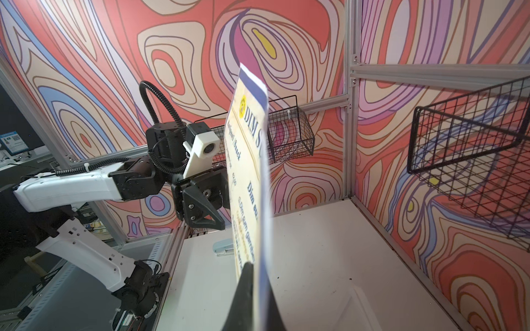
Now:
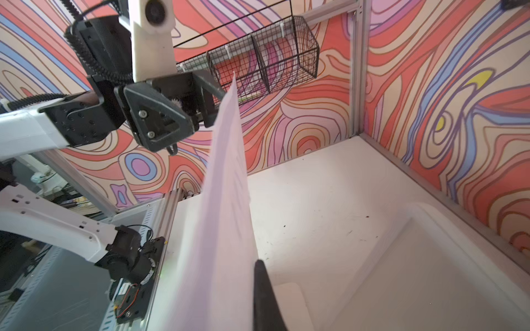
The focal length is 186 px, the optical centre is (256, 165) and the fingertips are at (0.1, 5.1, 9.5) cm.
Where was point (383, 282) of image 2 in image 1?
out of view
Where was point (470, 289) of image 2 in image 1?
out of view
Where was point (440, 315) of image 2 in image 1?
out of view
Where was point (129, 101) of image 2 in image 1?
[184, 198]
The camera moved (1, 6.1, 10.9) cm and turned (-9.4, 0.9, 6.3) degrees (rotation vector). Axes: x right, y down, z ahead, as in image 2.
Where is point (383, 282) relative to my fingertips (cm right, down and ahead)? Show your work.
Match in image 1: out of view, so can't triangulate
Depth by eye ≈ 16.7 cm
Right of the camera ≈ 11.5 cm
Down from the camera ≈ 9.9 cm
Offset = (right, down, depth) - fingertips = (11.5, 9.9, 16.7) - (0.1, 5.1, 9.5) = (11.4, 4.8, 7.2) cm
Is that point where the fingertips would close? no
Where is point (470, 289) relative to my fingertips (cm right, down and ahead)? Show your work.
Match in image 1: out of view, so can't triangulate
Depth by eye ≈ 10.1 cm
Right of the camera ≈ 11.7 cm
Down from the camera ≈ 6.3 cm
Offset = (right, down, depth) - fingertips = (11.7, 6.3, 10.1) - (0.1, 5.1, 9.5) = (11.6, 1.2, 0.6) cm
Is that point where the fingertips would close? no
